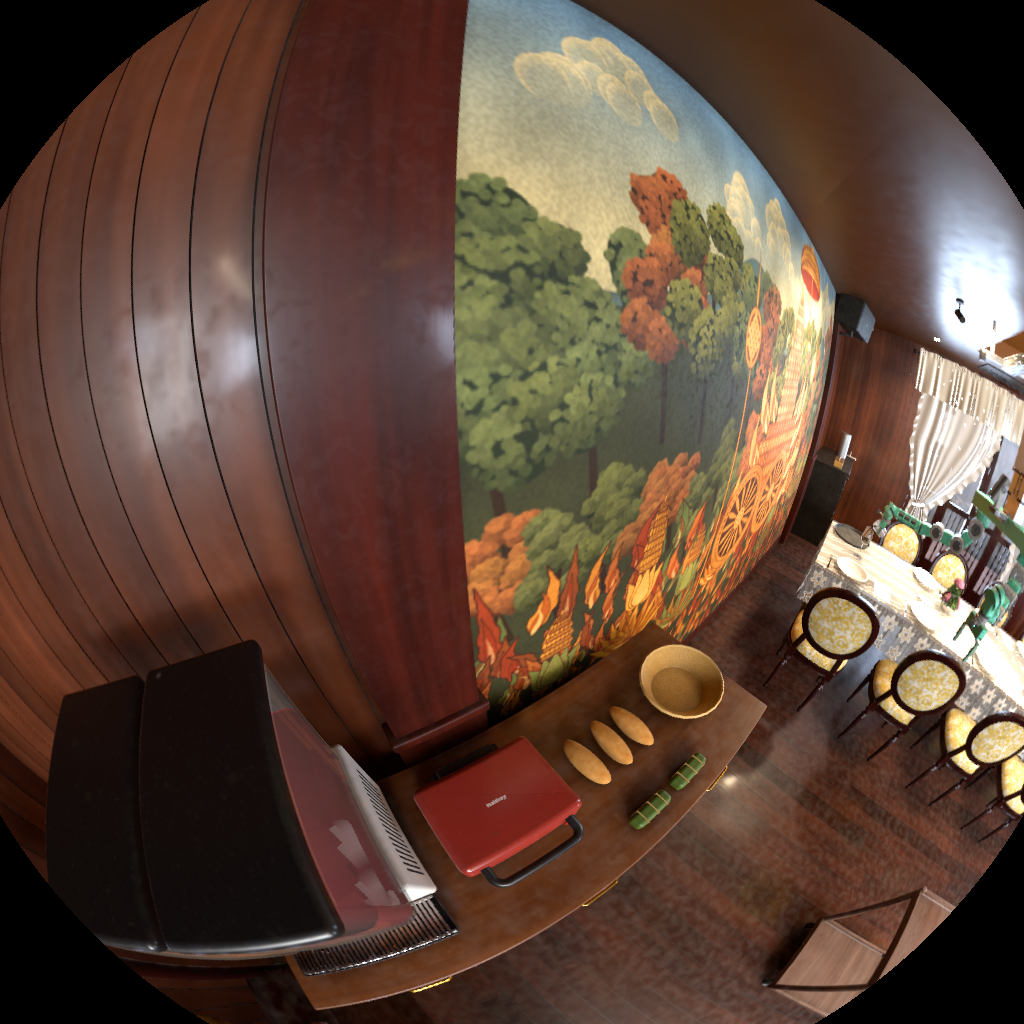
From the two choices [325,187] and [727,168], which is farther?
[727,168]

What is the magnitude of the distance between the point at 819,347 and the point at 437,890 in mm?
3506

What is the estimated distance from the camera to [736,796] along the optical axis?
116.1 cm

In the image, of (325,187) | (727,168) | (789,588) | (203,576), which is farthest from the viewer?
(789,588)

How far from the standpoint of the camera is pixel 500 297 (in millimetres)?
474

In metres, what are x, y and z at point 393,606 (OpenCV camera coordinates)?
(-0.188, 0.150, 0.534)

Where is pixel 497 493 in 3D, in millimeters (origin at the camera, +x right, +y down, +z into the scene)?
(-26, -33, 635)

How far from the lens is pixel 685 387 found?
2.796 ft

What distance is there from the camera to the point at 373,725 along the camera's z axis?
715 millimetres

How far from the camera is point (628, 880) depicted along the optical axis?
2.946ft

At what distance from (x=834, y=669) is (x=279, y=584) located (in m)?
2.417

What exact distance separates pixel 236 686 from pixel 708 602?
235.8cm

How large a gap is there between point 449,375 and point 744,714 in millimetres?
1175

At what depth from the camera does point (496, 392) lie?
0.546 metres

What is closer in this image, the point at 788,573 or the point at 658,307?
the point at 658,307

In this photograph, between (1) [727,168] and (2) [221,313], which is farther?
(1) [727,168]

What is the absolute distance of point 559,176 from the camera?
0.412 metres

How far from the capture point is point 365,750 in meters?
0.739

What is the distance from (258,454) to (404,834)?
0.838 meters

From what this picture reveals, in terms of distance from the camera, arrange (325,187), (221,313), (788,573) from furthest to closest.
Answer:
1. (788,573)
2. (221,313)
3. (325,187)

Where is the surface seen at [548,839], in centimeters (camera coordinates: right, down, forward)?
(8.2, 74.0, 56.8)

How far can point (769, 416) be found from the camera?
1.412m

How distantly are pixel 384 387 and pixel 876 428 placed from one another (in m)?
5.346
